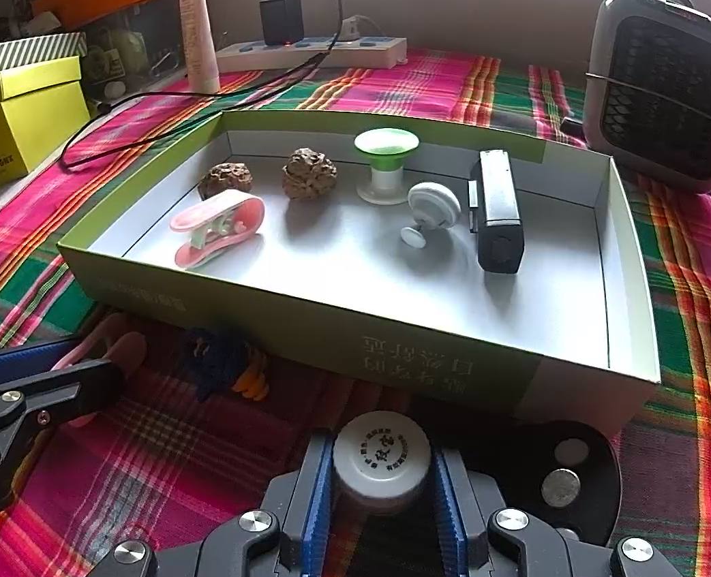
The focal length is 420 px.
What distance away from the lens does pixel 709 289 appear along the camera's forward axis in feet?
0.521

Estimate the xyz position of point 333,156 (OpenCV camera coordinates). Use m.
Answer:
(-0.014, -0.081, 0.248)

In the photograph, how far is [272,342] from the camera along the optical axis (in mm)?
141

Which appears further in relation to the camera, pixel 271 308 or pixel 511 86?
pixel 511 86

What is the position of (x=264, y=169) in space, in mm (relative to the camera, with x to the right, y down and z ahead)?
(-57, -75, 252)

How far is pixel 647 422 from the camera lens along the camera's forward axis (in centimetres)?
11.7

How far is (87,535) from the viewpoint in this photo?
0.334 feet

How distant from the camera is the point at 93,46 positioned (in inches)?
18.18

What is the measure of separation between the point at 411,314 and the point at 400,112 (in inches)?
8.51

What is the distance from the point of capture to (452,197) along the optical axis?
0.178 metres

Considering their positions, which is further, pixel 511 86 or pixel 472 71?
pixel 472 71

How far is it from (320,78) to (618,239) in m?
0.347

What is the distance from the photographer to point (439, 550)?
0.321 feet

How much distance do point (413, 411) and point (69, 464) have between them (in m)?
0.131

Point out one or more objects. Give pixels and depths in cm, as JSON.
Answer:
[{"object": "white-capped jar", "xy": [381, 463], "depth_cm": 10.1}]

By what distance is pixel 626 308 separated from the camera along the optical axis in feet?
0.430

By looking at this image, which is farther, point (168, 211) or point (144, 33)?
point (144, 33)

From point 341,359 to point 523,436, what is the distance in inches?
2.43
